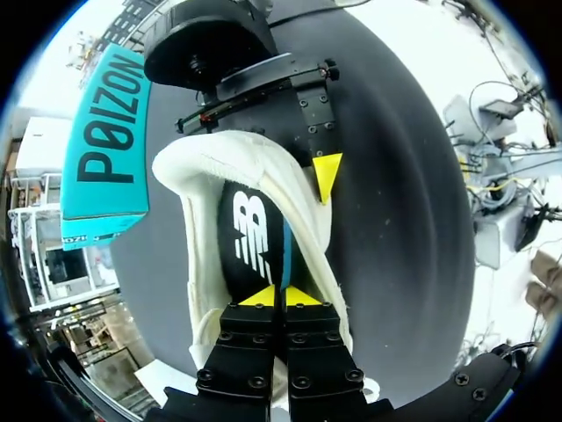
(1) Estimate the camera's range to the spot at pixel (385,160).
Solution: 13.9cm.
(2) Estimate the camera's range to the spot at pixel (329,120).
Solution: 10.8cm.
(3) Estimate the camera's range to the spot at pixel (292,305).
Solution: 8.8cm.
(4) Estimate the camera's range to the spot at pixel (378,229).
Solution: 14.4cm.
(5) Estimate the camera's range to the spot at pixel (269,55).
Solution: 9.3cm.
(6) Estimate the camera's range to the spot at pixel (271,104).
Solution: 16.9cm.
